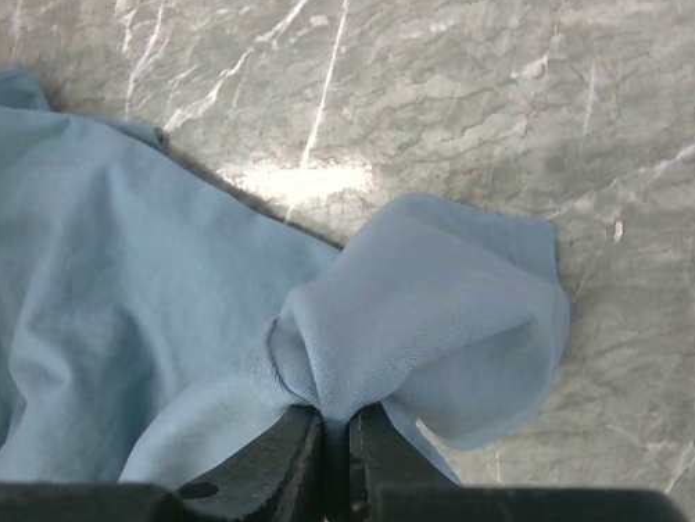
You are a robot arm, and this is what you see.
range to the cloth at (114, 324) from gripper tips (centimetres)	19.3
